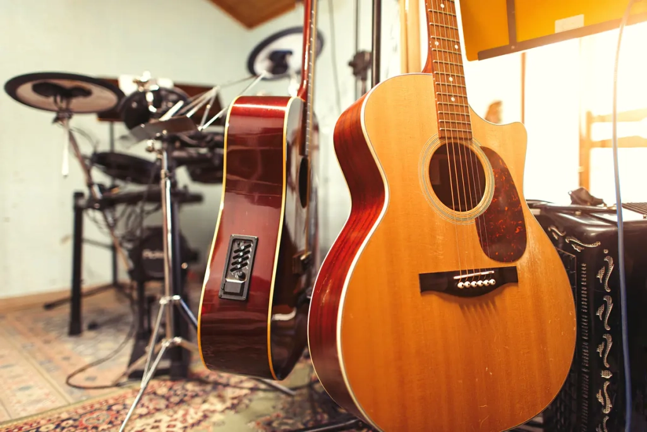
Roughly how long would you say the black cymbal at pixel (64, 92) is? 282 mm
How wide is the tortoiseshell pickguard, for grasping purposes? 71 mm
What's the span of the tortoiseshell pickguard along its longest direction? 176 mm
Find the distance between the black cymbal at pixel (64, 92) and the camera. 1098 mm
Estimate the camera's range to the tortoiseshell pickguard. 716 mm
